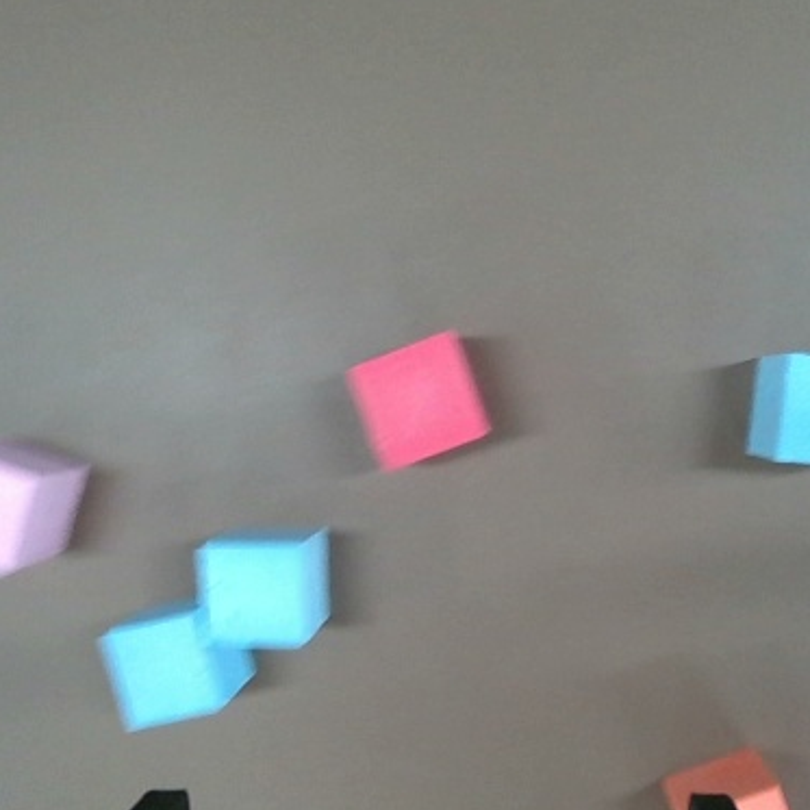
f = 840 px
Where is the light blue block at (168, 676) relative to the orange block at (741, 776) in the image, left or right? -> left
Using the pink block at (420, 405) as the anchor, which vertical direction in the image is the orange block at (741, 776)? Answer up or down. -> down
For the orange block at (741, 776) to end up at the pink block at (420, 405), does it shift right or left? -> left
